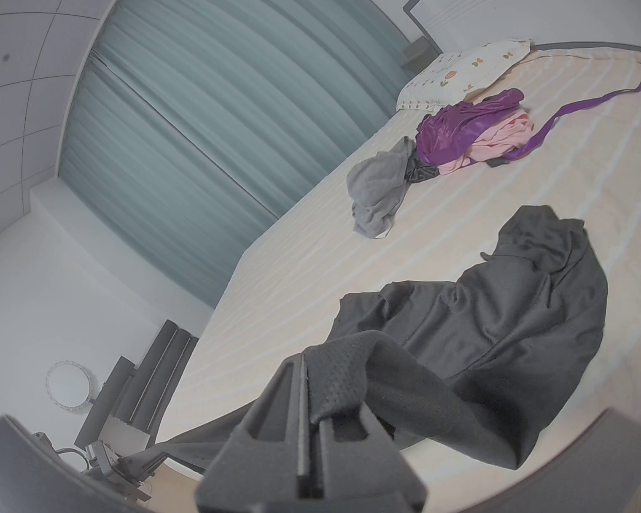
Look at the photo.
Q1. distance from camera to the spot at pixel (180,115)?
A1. About 4.3 ft

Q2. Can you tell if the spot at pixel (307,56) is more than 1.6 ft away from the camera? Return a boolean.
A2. True

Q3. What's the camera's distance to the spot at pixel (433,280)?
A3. About 1.1 ft

